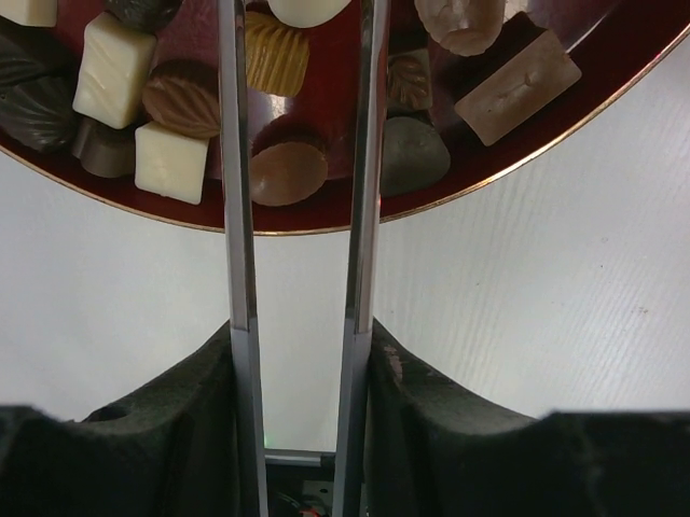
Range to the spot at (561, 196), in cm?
20.4 cm
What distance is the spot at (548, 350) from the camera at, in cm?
26.2 cm
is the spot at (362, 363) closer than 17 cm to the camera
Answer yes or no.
Yes
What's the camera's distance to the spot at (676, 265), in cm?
22.5 cm
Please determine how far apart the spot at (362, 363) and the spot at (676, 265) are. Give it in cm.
18.7 cm
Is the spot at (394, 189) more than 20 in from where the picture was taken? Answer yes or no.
No
